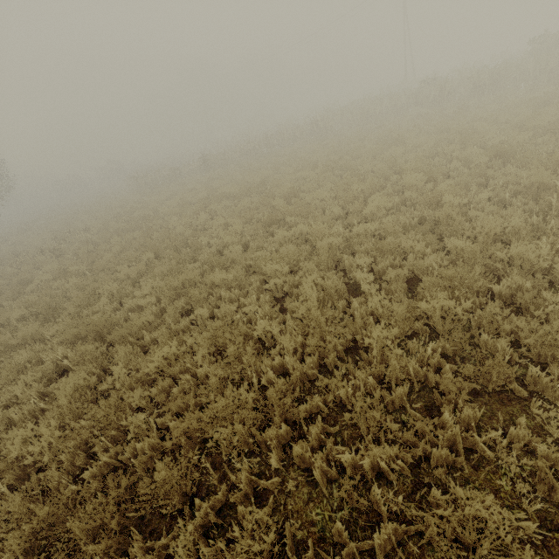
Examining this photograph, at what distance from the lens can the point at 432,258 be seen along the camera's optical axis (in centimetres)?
519

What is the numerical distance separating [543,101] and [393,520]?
1826cm

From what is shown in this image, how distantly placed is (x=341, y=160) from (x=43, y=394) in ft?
45.2

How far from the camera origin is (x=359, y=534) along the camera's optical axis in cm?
263

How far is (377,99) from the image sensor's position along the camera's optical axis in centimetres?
2483

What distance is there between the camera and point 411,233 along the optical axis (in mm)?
6398

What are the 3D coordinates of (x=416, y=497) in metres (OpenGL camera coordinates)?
(1.31, -2.09, -2.68)

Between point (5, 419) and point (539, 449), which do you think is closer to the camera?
point (539, 449)

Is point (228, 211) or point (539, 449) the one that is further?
point (228, 211)

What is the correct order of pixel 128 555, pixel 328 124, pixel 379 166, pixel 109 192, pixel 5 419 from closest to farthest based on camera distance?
pixel 128 555, pixel 5 419, pixel 379 166, pixel 328 124, pixel 109 192

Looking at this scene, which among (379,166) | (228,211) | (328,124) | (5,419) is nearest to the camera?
(5,419)

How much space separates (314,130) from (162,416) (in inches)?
1056

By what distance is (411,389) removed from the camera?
145 inches

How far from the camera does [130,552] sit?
9.01 feet

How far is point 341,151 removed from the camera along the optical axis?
55.0 feet

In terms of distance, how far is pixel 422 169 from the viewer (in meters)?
9.43

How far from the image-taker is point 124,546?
9.89 feet

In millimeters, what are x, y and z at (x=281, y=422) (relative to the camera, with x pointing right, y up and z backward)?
(28, -1844, -3609)

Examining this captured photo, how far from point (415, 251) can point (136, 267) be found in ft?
26.1

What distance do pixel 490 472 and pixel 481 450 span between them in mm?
191

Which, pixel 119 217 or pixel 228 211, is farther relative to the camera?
pixel 119 217

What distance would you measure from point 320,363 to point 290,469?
155cm
